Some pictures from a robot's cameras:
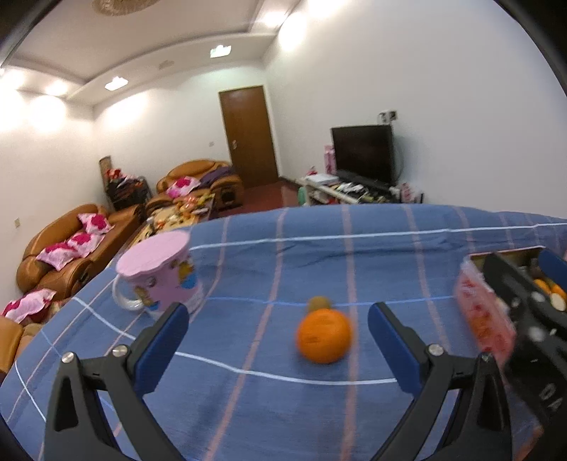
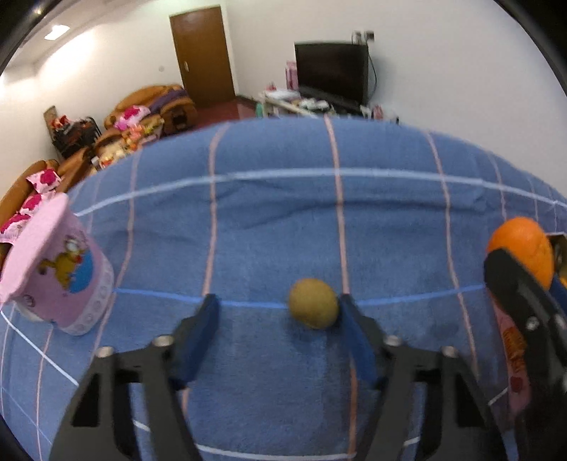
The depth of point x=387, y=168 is 14 centimetres.
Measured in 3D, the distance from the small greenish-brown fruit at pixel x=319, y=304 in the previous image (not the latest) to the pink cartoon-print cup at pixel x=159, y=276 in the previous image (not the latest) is 16 centimetres.
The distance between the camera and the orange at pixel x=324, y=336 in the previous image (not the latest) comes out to 15 centimetres.
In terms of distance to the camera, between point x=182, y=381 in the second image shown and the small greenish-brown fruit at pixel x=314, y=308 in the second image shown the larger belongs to the small greenish-brown fruit at pixel x=314, y=308 in the second image shown.
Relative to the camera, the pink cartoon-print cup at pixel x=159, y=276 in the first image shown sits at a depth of 20 centimetres.
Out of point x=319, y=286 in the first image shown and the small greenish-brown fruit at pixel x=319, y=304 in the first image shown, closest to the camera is the small greenish-brown fruit at pixel x=319, y=304 in the first image shown.
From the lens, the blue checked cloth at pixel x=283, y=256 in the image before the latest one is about 28 centimetres away.
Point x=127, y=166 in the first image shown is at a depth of 330 centimetres.
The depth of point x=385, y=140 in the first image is 124 centimetres.
